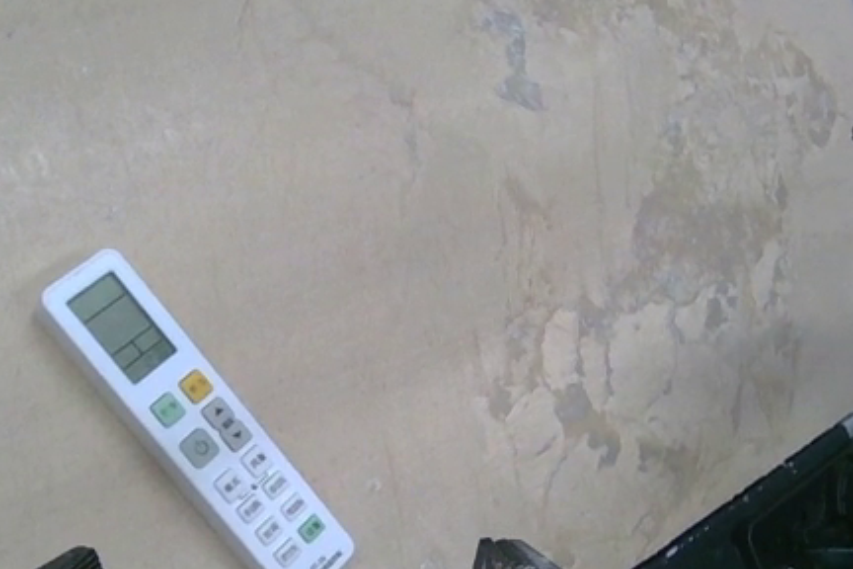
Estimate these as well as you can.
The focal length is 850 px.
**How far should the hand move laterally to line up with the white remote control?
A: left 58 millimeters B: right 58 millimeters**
A

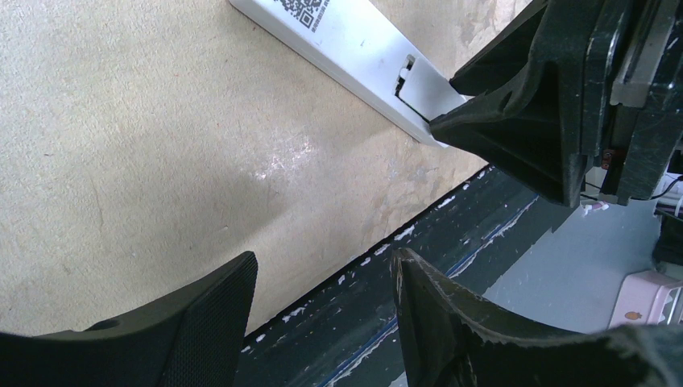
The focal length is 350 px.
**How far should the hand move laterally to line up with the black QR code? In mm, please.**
Left 9 millimeters

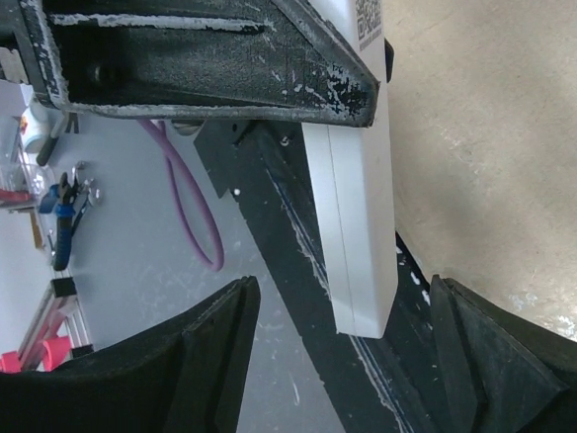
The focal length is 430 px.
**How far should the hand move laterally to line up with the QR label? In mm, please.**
Right 7 millimeters

